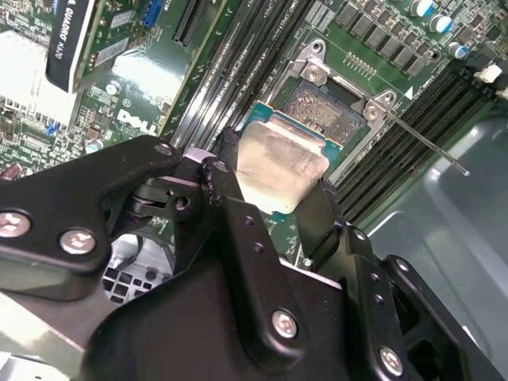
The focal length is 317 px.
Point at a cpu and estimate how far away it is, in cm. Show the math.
Position in the image: (282, 158)
Edge pixels: (238, 143), (314, 185)
Size in pixels = sqrt((314 - 238)**2 + (185 - 143)**2) = 87 px
True size ~ 4.1 cm
Distance = focal length * true size / size in pixels = 317 * 4.1 / 87 = 14.9 cm
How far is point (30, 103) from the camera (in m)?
0.188
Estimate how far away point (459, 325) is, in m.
0.093
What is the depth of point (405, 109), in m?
0.199
